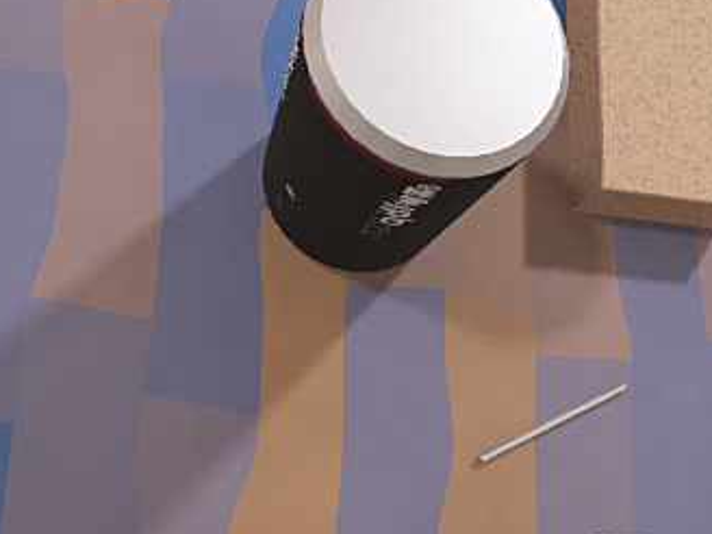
Need the closer of the can located at (409,92) and the box located at (660,90) to the camera.
a. the can
b. the box
a
Give the 3D distance separating the spot at pixel (361,137) and the spot at pixel (226,29).
a. 7.9cm
b. 14.3cm
b
What is the distance between the camera and the spot at pixel (70,215)?
a. 5.8cm
b. 12.8cm
c. 61.3cm
d. 28.0cm
d
What's the distance from my viewpoint to the spot at pixel (576,524)?
a. 14.4cm
b. 29.2cm
c. 59.3cm
b
i need the depth for the spot at pixel (645,511)
a. 29.9cm
b. 62.4cm
c. 43.2cm
a
